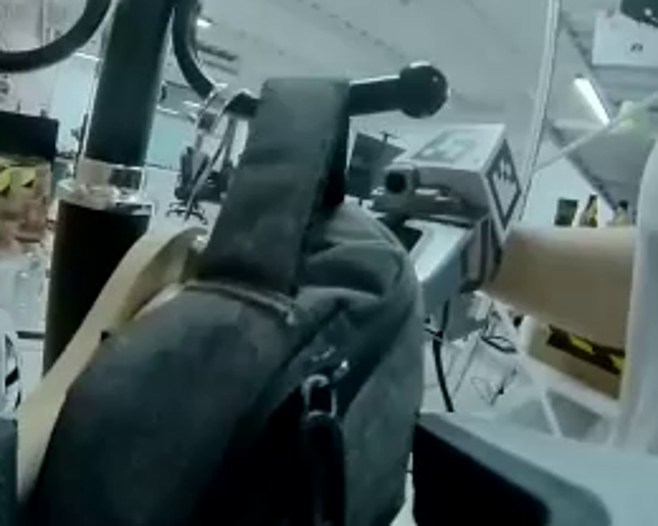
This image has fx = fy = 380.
- Which is at a greater distance from the camera, point (62, 322) or point (8, 87)?
(A) point (62, 322) (B) point (8, 87)
- (B)
- Which is at a greater distance from the camera, point (94, 115) or point (41, 261)?
(A) point (41, 261) (B) point (94, 115)
- (A)
- Which is at a greater distance from the camera, point (11, 160) or point (385, 150)?
(A) point (385, 150) (B) point (11, 160)
- (A)
- How far is point (552, 360) from where the picture was taken?
(A) 0.5 m (B) 1.4 m (C) 0.8 m
- (B)
- Say how far point (94, 115) is from point (62, 322). Use m. Round it.
- 0.1 m
- Could you work out the distance between point (8, 87) and point (11, 160)?
(A) 1.9 m (B) 0.9 m
- (B)
